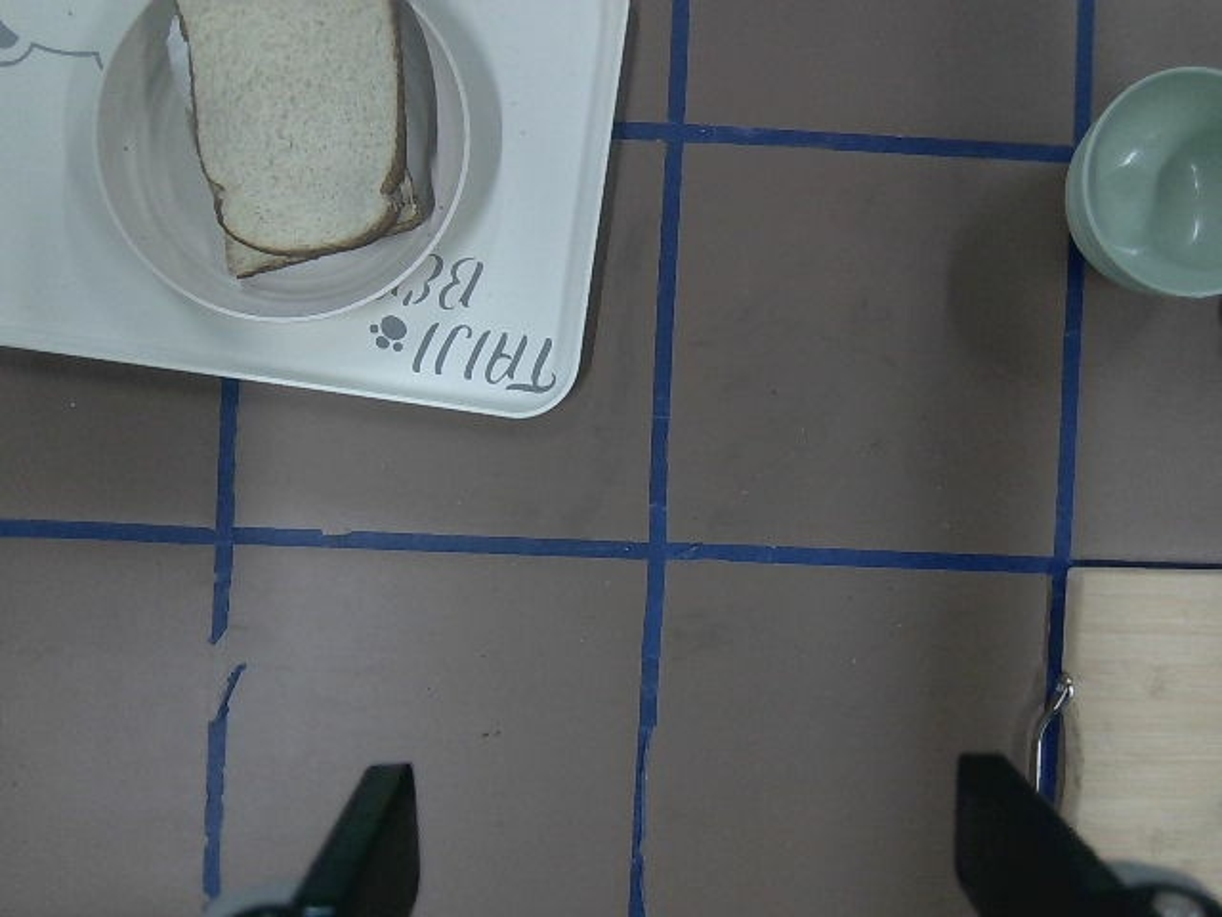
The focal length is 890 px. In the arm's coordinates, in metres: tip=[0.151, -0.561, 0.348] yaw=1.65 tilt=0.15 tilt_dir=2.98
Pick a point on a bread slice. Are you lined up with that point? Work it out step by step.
Bread slice: pixel (294, 77)
Where the gripper would land: (616, 583)
Error right in the image: about -0.160 m
Error up in the image: about 0.266 m
Image right, in the arm's axes = (cos(yaw), sin(yaw)) = (cos(1.65), sin(1.65)) = (-0.079, 0.997)
Image up, in the arm's axes = (-sin(yaw), cos(yaw)) = (-0.997, -0.079)
Move = error right * image right + error up * image up = -0.160 * (-0.079, 0.997) + 0.266 * (-0.997, -0.079) = (-0.253, -0.181) m
New position = tip + move = (0.151, -0.561) + (-0.253, -0.181) = (-0.102, -0.742) m
Length of the move = sqrt((-0.253)^2 + (-0.181)^2) = 0.311 m
Lined up (within 0.02 m)? 0.311 >= 0.02, so no
